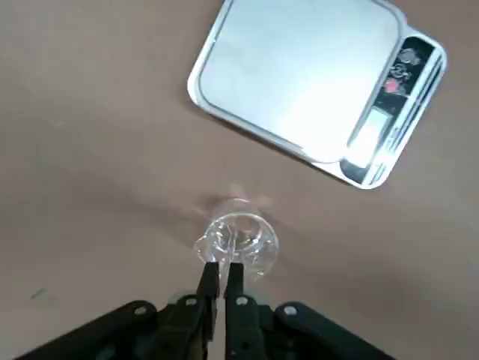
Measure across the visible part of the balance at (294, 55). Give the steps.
True size ~ 20.2 cm
Edges: (217, 17), (420, 119)
Size in the image = sqrt((420 - 217)**2 + (119 - 17)**2) = 227 px
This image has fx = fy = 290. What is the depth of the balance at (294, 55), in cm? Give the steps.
Depth = focal length * true size / size in the image = 290 * 20.2 / 227 = 25.8 cm
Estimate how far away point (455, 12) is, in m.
0.274
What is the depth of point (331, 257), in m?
0.303
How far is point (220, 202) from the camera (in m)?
0.290
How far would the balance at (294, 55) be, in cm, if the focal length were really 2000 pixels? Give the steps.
Depth = focal length * true size / size in the image = 2000 * 20.2 / 227 = 178.0 cm
